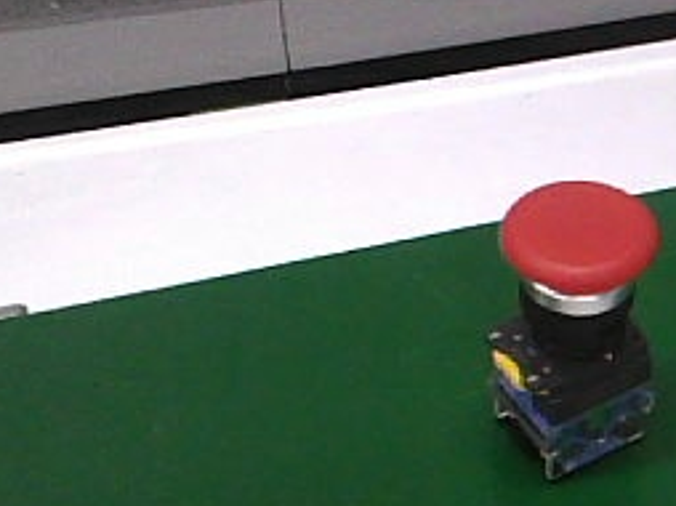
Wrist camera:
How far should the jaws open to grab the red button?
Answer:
about 37 mm
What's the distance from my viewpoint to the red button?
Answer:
about 302 mm
